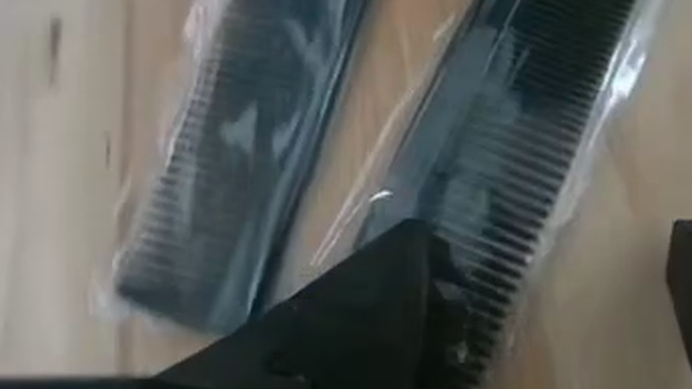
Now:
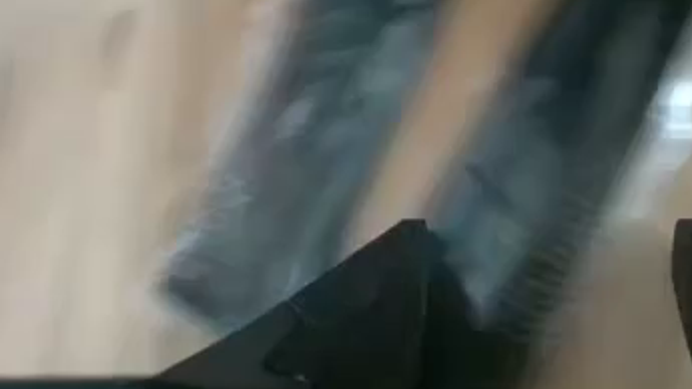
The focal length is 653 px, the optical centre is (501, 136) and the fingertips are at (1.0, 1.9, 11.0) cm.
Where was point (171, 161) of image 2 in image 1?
[117, 156]
